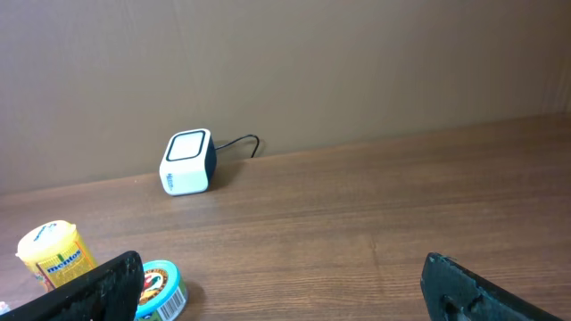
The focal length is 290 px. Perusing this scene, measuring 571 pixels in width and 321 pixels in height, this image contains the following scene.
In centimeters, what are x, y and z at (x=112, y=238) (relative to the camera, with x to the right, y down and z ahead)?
(-27.3, 12.6, 46.1)

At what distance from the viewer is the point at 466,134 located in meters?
0.559

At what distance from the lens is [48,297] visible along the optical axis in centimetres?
6.3

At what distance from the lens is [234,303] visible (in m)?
0.308

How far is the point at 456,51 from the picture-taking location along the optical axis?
0.540 metres

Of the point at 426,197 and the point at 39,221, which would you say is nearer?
the point at 426,197

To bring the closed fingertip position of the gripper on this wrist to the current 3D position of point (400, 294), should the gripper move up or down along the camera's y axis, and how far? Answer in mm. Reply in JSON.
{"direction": "down", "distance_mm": 97}

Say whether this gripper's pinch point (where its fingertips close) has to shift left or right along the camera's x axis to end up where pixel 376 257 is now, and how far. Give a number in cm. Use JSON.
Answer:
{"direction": "right", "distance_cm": 10.8}

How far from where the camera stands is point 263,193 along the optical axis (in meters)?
0.500

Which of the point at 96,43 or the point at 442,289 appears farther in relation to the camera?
the point at 96,43

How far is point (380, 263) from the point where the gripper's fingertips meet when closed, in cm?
26.3

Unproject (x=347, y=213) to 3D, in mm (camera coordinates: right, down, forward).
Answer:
(92, 76, 410)

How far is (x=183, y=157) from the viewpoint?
0.543 metres

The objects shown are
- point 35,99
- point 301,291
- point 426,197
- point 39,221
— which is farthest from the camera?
point 35,99

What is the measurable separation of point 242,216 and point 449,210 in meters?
0.291

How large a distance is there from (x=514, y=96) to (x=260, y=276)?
59.9cm

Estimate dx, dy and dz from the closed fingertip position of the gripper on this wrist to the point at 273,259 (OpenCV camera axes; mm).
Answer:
(-11, 88, 261)

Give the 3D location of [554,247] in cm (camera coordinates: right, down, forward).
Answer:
(28.1, 9.1, 29.7)

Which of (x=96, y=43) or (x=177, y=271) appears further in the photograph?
(x=96, y=43)

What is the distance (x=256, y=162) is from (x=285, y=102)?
14.2cm

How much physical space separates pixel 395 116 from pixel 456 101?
0.395 feet

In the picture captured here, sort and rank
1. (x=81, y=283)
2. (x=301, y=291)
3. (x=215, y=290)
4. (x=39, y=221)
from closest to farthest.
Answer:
1. (x=81, y=283)
2. (x=301, y=291)
3. (x=215, y=290)
4. (x=39, y=221)

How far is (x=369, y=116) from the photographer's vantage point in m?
0.602

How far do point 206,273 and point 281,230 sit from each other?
11.2 centimetres

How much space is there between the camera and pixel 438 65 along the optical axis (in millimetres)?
552

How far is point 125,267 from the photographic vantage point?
3.32 inches

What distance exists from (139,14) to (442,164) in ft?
2.000
